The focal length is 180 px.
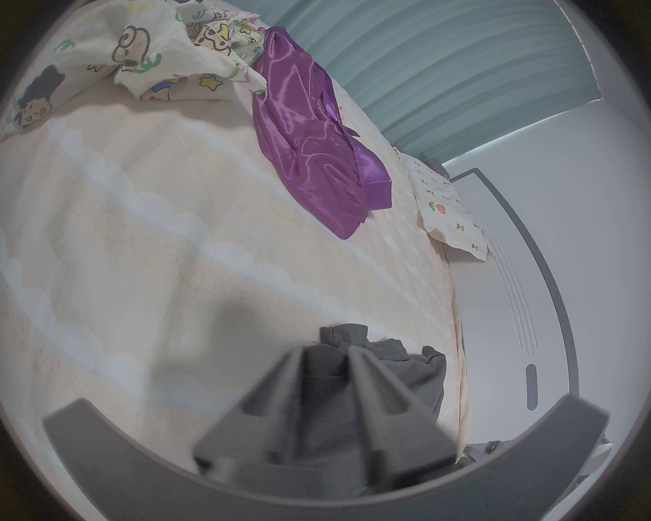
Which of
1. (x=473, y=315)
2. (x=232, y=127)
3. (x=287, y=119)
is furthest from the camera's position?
(x=473, y=315)

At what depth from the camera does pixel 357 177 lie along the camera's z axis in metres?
0.19

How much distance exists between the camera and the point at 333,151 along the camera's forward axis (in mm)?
157

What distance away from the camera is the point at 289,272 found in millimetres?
125

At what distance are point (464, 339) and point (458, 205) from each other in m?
0.60

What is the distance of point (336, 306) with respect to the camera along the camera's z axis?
0.485 ft

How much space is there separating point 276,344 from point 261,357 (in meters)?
0.01

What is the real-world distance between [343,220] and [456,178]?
1275 mm

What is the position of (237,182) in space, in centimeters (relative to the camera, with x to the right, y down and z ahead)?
(-6.4, -5.6, 11.3)

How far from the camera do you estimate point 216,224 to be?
3.74 inches

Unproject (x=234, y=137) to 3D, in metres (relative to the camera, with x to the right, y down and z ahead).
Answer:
(-0.078, -0.106, 0.121)

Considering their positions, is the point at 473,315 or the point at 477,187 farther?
the point at 477,187

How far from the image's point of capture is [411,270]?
333 mm

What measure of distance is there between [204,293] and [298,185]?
114 millimetres

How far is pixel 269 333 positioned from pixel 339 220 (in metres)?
0.12

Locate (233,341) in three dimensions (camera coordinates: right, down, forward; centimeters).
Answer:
(-4.9, 4.3, 8.3)

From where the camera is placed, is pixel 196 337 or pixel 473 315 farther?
pixel 473 315

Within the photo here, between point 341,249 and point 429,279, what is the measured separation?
1.219ft

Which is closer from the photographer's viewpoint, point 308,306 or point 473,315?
point 308,306

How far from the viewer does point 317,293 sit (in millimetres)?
137

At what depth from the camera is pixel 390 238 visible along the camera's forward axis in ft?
0.96

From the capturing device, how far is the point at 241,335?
0.284ft

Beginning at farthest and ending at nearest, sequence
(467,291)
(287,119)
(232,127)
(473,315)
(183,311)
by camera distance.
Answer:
1. (467,291)
2. (473,315)
3. (287,119)
4. (232,127)
5. (183,311)
